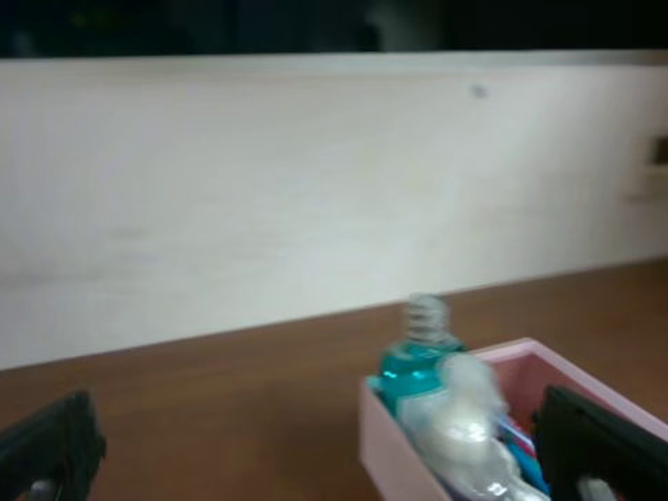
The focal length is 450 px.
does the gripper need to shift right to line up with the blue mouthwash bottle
yes
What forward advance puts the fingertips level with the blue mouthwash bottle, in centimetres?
21.6
